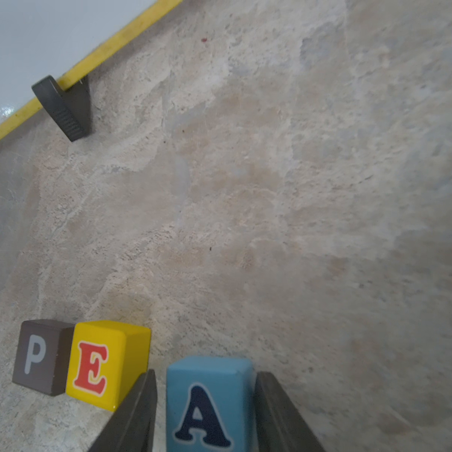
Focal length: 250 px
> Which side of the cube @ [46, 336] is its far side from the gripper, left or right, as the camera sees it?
Left
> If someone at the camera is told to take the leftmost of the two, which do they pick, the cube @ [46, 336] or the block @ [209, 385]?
The cube
